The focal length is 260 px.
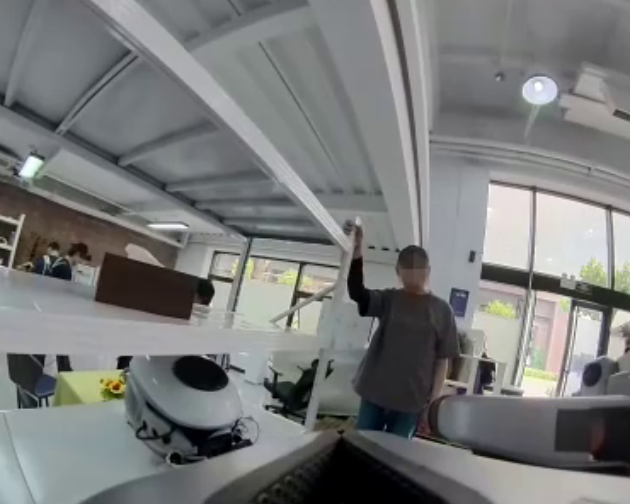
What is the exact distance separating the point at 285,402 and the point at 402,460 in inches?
131.18

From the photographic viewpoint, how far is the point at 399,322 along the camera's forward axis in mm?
1323

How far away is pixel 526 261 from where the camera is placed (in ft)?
11.438

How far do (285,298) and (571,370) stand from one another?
18.050 feet

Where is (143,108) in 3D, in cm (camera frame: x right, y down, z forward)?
(-38.6, -34.0, 52.3)

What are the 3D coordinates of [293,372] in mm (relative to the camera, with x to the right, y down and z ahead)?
(-312, 1579, 3164)

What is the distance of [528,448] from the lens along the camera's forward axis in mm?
63

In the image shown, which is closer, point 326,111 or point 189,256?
point 326,111

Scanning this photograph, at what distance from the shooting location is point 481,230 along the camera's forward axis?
3.596 metres

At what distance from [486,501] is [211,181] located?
912 mm

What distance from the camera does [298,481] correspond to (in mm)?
63

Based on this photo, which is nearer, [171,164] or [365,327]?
[171,164]

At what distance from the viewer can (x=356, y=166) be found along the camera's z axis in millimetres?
2657

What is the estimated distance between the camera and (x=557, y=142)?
2.957 metres

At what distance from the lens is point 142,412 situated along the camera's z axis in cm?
59.3

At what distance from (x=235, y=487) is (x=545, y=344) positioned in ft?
16.485

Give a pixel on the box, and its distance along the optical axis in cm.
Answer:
(143,286), 47.9 cm

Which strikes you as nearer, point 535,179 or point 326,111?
point 326,111
